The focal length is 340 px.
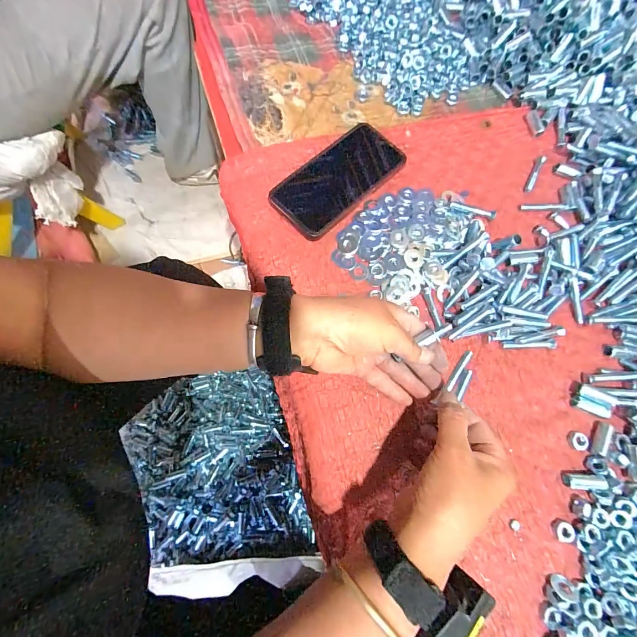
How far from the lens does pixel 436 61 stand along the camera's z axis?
471 mm

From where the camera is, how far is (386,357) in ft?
1.035

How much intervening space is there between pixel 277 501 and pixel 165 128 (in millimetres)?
824

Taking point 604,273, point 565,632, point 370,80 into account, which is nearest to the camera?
point 565,632

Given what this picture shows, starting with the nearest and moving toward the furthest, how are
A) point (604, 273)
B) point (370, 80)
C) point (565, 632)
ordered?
point (565, 632), point (604, 273), point (370, 80)

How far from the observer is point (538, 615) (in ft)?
0.967

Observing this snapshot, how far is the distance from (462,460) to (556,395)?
0.608 feet

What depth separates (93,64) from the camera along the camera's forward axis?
538mm

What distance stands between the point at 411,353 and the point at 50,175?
0.759 meters

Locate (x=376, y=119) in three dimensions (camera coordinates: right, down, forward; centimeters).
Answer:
(7.7, -26.4, 44.6)

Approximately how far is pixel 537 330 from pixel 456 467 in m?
0.202

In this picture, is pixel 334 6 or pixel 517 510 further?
pixel 334 6

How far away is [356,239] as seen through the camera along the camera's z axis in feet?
1.248

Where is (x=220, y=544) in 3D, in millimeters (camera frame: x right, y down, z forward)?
(-181, 416, 618)

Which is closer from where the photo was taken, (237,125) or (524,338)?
(524,338)

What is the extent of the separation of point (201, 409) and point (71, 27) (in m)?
0.673

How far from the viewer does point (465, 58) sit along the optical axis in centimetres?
47.7

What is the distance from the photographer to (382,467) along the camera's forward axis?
0.326 m

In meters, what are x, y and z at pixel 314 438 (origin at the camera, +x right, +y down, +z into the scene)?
(-0.004, 0.118, 0.328)

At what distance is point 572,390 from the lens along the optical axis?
1.175 ft

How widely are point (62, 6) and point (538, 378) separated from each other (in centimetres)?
81.1

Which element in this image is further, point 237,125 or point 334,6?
point 334,6

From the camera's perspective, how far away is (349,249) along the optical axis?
37.7 centimetres
